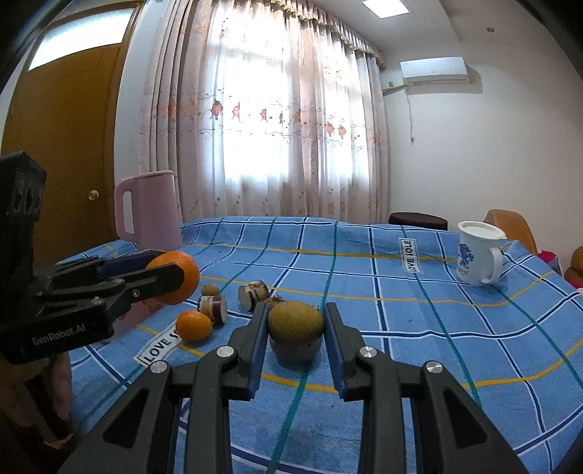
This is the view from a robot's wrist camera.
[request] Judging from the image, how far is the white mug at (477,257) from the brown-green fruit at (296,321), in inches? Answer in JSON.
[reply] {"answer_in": 14.1}
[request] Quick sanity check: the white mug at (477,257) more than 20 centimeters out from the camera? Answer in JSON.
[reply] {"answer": true}
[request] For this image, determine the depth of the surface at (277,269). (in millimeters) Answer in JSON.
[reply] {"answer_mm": 399}
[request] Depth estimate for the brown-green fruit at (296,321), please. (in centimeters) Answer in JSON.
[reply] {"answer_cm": 10.3}
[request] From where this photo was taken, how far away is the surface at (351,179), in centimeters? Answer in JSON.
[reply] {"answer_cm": 203.3}
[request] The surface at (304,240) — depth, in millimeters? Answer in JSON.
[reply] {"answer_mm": 493}
